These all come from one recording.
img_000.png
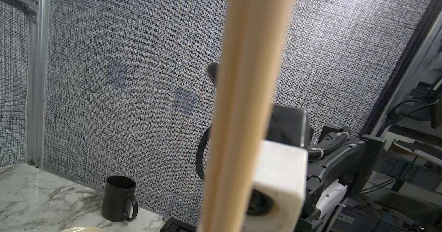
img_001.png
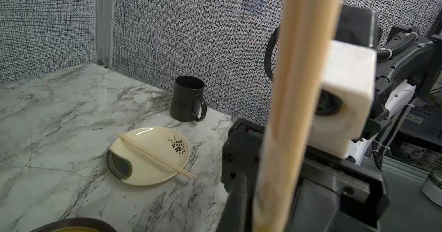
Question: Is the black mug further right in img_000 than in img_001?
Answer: no

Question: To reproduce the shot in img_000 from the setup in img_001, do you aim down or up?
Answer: up

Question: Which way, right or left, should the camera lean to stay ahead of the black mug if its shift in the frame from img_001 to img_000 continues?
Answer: left

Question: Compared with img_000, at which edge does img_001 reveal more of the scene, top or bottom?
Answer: bottom

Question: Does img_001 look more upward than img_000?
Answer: no

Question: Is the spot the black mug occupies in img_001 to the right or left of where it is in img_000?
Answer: right

